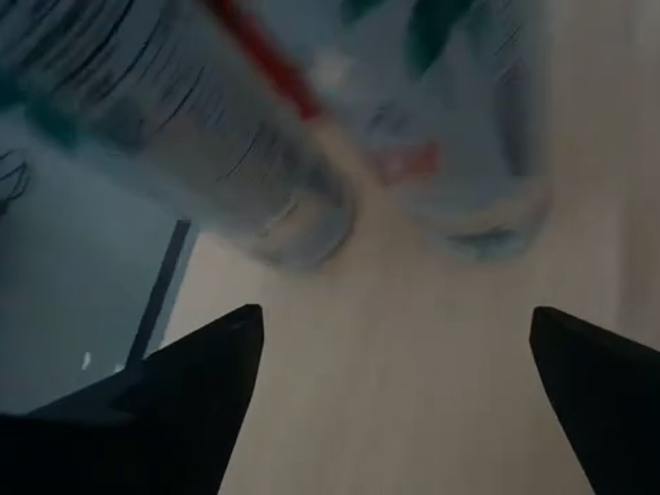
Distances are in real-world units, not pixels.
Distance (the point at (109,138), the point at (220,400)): 2.8 inches.
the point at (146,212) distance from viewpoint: 70.3 inches.
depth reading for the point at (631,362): 2.8 inches.
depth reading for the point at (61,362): 66.6 inches.
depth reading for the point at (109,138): 4.5 inches.
